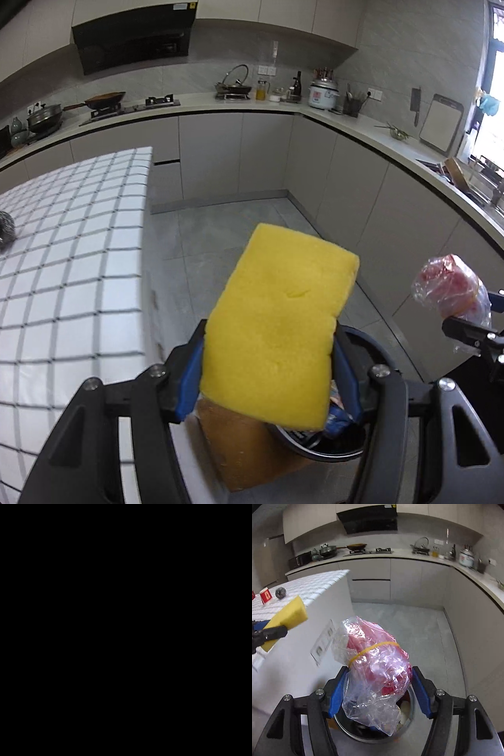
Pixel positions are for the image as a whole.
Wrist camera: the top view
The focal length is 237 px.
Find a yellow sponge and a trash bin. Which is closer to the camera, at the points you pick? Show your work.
Yellow sponge: pixel (278, 326), depth ~ 11.0 cm
Trash bin: pixel (338, 441), depth ~ 35.3 cm
Compare the depths: 11.0 < 35.3
Answer: yellow sponge
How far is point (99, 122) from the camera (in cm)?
101.7
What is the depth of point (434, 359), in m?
0.863
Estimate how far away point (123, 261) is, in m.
0.197
